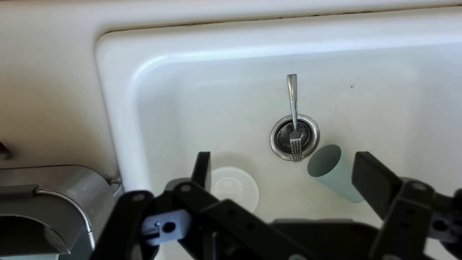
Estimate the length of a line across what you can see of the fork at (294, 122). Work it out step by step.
Physical size ≈ 19.8 cm
Endpoints: (292, 74), (296, 161)
Apparent size = √((296 - 292)² + (161 - 74)²) = 87 px
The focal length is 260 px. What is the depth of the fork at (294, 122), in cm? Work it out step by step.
Depth = focal length · physical size / apparent size = 260 · 19.8 / 87 = 59.2 cm
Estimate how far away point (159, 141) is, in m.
0.50
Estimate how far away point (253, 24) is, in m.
0.35
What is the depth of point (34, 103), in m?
0.39
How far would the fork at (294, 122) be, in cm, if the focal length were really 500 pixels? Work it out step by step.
Depth = focal length · physical size / apparent size = 500 · 19.8 / 87 = 113.8 cm
